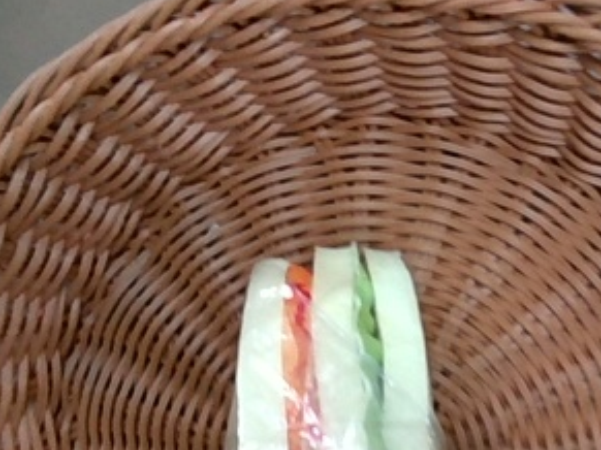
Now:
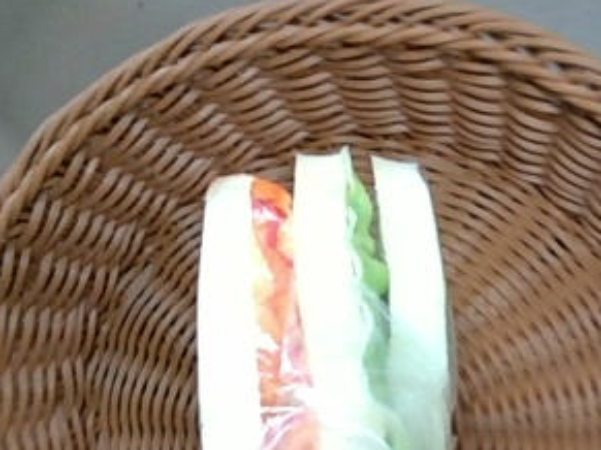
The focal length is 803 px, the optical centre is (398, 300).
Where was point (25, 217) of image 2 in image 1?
[2, 188]
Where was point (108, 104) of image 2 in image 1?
[108, 59]
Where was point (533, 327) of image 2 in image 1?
[587, 351]
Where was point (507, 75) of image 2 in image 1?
[585, 57]
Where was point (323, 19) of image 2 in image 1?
out of view
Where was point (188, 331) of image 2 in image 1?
[186, 331]
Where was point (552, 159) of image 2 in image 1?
out of view
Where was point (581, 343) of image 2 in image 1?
out of view
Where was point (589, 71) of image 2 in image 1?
out of view
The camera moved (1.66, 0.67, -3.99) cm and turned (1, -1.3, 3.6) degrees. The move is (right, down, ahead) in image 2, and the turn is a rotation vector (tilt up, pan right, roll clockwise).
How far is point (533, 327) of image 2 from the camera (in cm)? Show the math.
Match in image 1: (587, 351)
Lens distortion: small
Corrected for the turn = (587, 351) rotated by (-1, 1.3, -3.6) degrees = (610, 353)
Parallax in x = 610 - 533 = 77 px
Pixels from centre = 610 - 398 = 212 px
Depth = (focal length × move right - pixels from centre × move ahead) / parallax = (803 × 1.66 - 212 × (-3.99)) / 77 = (1332.98 - (-845.88)) / 77 = 2178.86 / 77 = 28.3 cm
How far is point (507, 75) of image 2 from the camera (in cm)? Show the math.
Match in image 1: (585, 57)
Lens distortion: small
Corrected for the turn = (585, 57) rotated by (-1, 1.3, -3.6) degrees = (588, 59)
Parallax in x = 588 - 507 = 81 px
Pixels from centre = 588 - 398 = 190 px
Depth = (focal length × move right - pixels from centre × move ahead) / parallax = (803 × 1.66 - 190 × (-3.99)) / 81 = (1332.98 - (-758.1)) / 81 = 2091.08 / 81 = 25.8 cm
